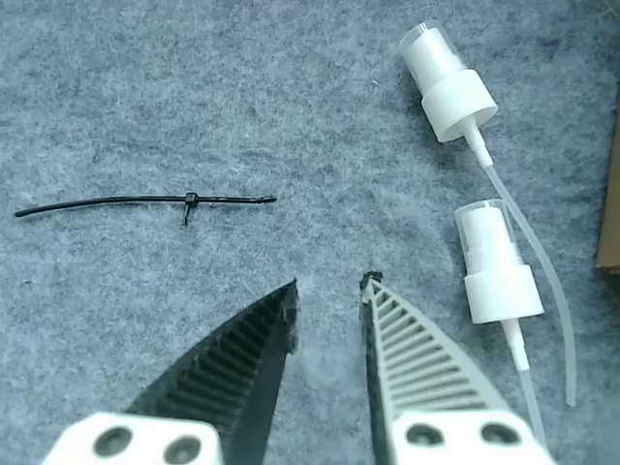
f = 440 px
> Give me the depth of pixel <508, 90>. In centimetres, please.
17.2cm
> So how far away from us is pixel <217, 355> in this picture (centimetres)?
9.9cm
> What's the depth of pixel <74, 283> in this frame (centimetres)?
17.9cm
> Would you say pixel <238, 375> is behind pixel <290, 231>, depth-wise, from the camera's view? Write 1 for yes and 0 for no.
0
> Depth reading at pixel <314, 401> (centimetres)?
16.2cm
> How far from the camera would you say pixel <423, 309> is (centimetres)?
16.3cm
